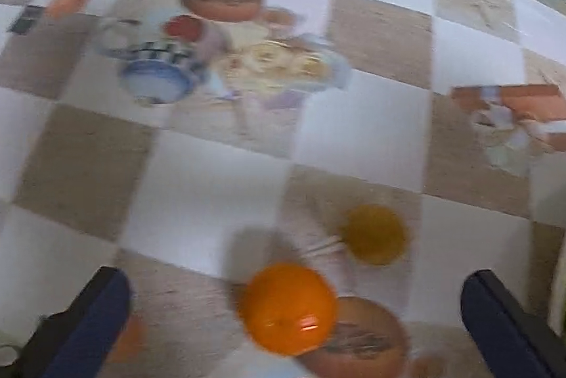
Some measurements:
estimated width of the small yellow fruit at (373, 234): 0.031 m
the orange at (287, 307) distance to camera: 0.138 m
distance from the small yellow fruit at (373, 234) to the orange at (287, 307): 0.048 m
